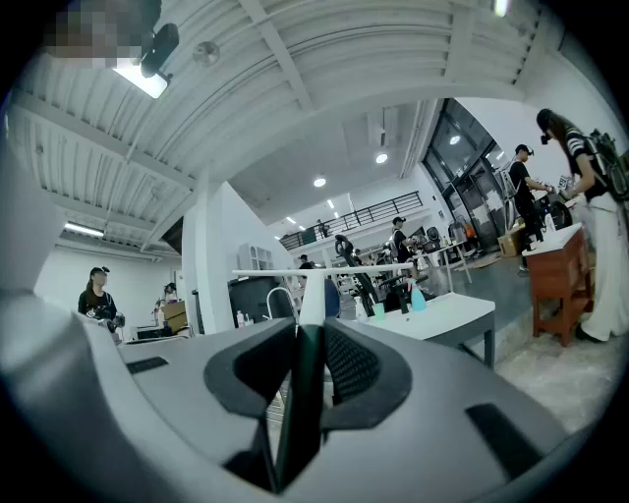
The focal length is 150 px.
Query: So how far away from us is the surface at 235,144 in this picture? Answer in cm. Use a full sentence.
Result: Along the camera's viewing axis, the surface at 235,144 is 142.6 cm out.
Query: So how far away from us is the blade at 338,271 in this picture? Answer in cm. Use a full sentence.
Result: Along the camera's viewing axis, the blade at 338,271 is 17.3 cm out.
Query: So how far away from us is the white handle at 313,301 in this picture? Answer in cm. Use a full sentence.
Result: Along the camera's viewing axis, the white handle at 313,301 is 12.0 cm out.
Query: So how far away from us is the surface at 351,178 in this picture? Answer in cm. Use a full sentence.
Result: Along the camera's viewing axis, the surface at 351,178 is 604.6 cm out.
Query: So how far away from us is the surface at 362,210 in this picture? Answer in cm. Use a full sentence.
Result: Along the camera's viewing axis, the surface at 362,210 is 627.0 cm out.
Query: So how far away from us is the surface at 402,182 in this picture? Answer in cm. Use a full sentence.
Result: Along the camera's viewing axis, the surface at 402,182 is 589.9 cm out.
